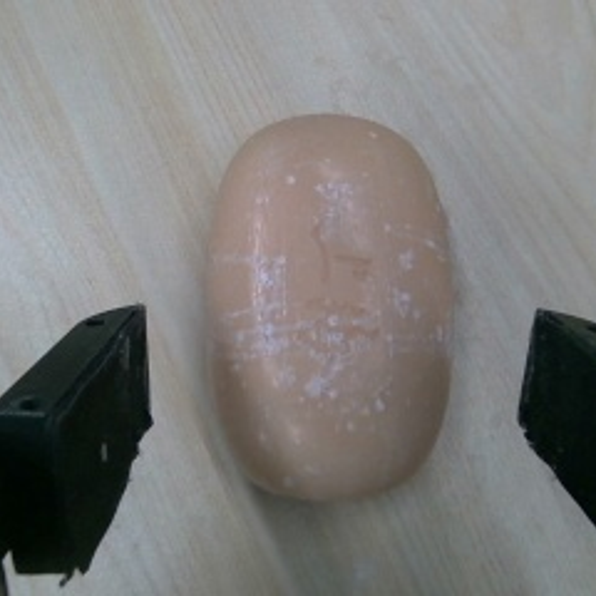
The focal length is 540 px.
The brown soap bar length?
9.0 centimeters
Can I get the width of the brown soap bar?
5.6 centimeters
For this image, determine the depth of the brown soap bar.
11.9 centimeters
